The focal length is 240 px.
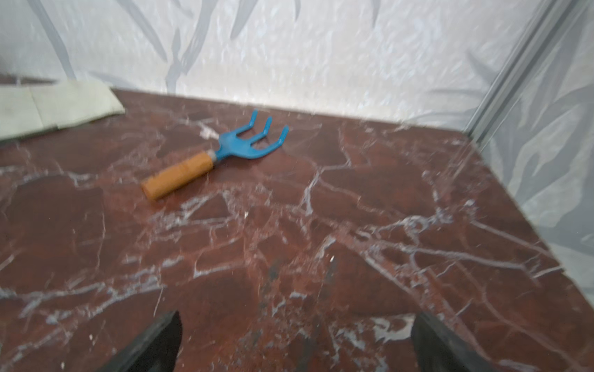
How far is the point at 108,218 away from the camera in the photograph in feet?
0.804

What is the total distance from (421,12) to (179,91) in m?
0.451

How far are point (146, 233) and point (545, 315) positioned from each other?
385 mm

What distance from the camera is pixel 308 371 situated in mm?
172

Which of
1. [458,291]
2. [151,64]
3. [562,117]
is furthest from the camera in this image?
[151,64]

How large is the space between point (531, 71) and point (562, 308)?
339 mm

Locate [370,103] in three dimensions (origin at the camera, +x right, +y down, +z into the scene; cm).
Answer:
(14.4, -15.1, 46.4)

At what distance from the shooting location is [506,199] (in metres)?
0.320

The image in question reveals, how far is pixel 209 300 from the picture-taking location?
0.653ft

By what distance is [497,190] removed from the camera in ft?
1.090

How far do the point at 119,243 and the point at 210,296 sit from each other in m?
0.107

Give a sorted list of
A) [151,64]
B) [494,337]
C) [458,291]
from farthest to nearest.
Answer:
[151,64]
[458,291]
[494,337]

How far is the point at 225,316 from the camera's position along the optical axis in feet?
0.629

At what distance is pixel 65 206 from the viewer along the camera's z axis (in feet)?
0.822

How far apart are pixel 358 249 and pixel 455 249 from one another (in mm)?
109

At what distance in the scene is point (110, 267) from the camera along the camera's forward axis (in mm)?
210

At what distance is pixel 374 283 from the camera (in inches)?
8.79

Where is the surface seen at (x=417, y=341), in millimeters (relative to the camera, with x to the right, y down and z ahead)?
(47, 56, 92)

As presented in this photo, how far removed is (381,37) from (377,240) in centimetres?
32.3

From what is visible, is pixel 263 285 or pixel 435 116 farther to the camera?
pixel 435 116

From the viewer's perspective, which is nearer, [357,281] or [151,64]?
[357,281]

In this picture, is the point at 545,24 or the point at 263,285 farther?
the point at 545,24

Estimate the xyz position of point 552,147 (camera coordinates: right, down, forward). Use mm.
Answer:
(365, -52, 342)
